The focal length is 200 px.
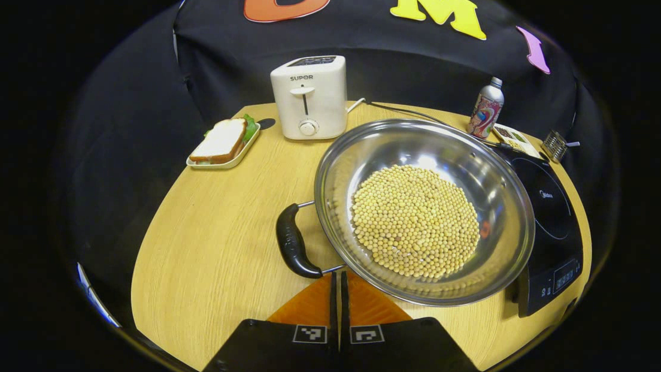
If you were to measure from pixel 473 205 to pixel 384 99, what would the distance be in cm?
47.8

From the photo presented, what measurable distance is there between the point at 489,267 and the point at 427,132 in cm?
22.4

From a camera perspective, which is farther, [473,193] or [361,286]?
[473,193]

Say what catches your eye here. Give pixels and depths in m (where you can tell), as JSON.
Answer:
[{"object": "wooden table", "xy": [212, 258], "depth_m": 0.197}, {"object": "black induction cooktop", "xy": [549, 228]}, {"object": "cable", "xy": [387, 107]}, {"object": "wide steel pot", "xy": [391, 147], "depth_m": 0.265}, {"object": "tray", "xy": [219, 166], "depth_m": 0.304}, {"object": "small glass holder", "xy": [555, 145]}]

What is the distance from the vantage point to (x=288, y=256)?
0.145 metres

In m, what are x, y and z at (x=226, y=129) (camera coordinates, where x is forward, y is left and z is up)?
(0.334, 0.213, 0.131)

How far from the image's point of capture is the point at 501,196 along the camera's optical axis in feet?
0.619

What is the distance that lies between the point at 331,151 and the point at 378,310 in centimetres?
18.3

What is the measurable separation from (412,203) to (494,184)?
0.134 meters

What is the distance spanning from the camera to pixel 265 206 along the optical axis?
252mm

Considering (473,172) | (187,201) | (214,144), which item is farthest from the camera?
(214,144)

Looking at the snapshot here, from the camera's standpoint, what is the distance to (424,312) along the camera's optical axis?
140 mm

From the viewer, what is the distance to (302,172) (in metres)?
0.294

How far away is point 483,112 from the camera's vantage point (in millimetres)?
294

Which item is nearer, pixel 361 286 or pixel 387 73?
pixel 361 286

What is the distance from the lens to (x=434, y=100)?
1.687ft

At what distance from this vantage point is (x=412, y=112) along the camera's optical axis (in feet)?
1.358

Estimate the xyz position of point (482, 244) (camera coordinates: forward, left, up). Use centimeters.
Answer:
(17.7, -19.3, -8.2)
